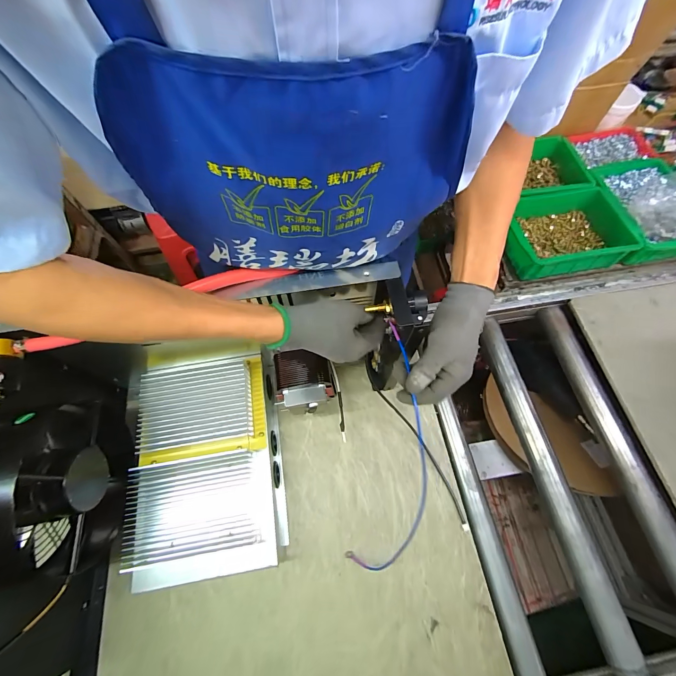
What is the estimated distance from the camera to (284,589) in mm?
491

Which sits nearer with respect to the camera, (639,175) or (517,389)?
(517,389)

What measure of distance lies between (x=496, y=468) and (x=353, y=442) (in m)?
0.429

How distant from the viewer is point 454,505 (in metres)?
0.540

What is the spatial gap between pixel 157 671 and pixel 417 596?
0.382 meters

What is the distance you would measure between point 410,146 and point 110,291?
0.266m

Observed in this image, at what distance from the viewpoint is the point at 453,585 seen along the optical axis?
1.631 feet

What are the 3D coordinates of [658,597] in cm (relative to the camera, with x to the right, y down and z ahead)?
(71.4, 57.7, 72.3)

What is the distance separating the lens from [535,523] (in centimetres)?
88.7

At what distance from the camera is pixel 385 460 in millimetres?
571

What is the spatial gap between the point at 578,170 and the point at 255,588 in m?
1.084

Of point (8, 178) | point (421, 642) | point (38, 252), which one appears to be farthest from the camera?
point (421, 642)

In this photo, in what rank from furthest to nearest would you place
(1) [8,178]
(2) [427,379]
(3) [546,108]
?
(2) [427,379], (3) [546,108], (1) [8,178]

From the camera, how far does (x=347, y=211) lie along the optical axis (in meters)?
0.268

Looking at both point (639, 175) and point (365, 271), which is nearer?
point (365, 271)

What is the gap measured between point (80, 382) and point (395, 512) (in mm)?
552

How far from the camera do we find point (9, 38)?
0.148m

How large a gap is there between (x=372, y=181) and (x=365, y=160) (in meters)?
0.024

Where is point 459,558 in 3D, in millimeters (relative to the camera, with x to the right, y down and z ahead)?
(192, 347, 511)

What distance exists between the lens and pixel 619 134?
0.818 meters

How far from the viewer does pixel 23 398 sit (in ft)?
1.389

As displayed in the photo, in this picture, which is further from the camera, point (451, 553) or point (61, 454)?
point (451, 553)

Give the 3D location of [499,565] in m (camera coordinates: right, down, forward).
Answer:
(0.261, 0.367, 0.524)
